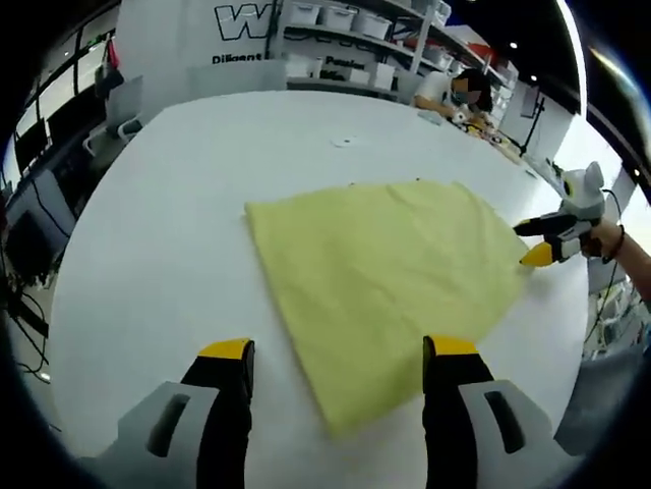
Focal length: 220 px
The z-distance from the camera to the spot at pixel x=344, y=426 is 97 mm.
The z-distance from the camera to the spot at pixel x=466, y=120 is 882 mm.
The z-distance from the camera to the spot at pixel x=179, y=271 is 149 mm.
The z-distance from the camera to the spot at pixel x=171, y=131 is 342 mm.
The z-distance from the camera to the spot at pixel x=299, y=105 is 528 mm.
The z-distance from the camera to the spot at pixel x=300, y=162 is 287 mm.
